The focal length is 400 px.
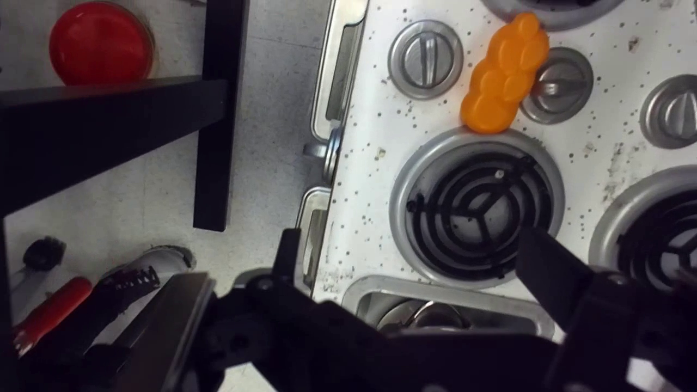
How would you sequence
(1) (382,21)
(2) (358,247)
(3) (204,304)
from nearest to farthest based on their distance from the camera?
(3) (204,304), (1) (382,21), (2) (358,247)

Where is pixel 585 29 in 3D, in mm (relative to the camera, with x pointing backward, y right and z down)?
(-284, 168, -119)

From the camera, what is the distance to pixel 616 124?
30.5cm

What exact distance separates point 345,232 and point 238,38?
2.100 feet

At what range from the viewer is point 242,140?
90.9 cm

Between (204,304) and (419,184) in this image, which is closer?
(204,304)

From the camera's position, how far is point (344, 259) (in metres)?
0.339

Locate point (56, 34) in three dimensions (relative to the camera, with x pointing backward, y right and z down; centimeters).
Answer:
(-78.4, -57.1, -31.9)

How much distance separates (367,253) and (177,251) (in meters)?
0.755

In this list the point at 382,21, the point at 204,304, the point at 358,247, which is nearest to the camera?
the point at 204,304

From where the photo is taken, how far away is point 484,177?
1.018 feet

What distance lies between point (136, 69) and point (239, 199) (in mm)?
346

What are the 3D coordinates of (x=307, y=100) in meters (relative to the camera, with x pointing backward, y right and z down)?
(-0.884, -0.089, -0.212)

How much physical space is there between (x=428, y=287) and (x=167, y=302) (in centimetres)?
27.6

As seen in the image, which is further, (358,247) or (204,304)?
(358,247)

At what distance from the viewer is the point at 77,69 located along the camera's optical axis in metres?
0.809

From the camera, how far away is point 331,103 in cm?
43.1

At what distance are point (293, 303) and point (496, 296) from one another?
29.4 centimetres

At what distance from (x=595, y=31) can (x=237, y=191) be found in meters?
0.801

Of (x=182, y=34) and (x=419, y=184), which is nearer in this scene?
(x=419, y=184)

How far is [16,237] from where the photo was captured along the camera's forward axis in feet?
3.097

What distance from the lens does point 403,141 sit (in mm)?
309

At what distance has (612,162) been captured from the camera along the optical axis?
0.316 meters
